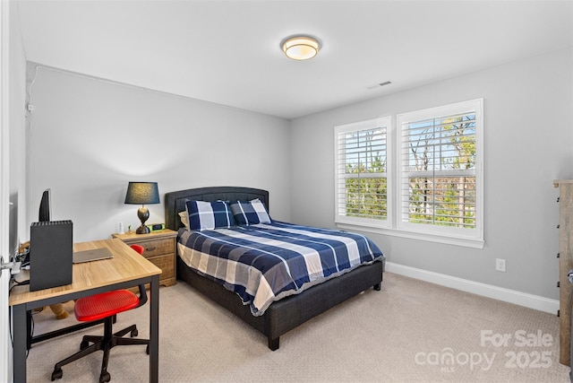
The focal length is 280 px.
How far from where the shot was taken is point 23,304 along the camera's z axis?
4.06 feet

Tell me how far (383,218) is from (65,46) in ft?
13.2

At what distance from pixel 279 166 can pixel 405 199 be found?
7.64 feet

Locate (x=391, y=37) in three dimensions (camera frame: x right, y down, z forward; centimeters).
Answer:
(89, -130, 235)

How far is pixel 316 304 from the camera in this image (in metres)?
2.40

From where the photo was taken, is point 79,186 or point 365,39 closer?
point 365,39

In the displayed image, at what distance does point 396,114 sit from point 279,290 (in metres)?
2.86

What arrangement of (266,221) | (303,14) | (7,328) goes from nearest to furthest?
(7,328) < (303,14) < (266,221)

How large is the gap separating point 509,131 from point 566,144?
1.48ft

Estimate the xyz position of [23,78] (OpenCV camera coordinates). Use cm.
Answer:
(-241, -103, 255)

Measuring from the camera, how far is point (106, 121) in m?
3.31

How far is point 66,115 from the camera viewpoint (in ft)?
9.98

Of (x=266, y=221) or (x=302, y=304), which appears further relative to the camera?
(x=266, y=221)

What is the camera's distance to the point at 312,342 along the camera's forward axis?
7.23 ft

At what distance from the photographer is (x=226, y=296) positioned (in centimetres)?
256

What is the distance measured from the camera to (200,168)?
4.14 metres

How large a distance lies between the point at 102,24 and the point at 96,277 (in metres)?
1.90

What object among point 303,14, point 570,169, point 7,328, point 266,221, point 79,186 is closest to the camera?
point 7,328

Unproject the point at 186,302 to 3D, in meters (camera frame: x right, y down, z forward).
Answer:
(-1.05, 1.17, 2.92)

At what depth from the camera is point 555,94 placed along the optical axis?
261 cm

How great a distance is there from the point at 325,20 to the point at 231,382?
2612 mm

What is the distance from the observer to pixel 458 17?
6.81 ft

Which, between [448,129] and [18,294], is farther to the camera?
[448,129]
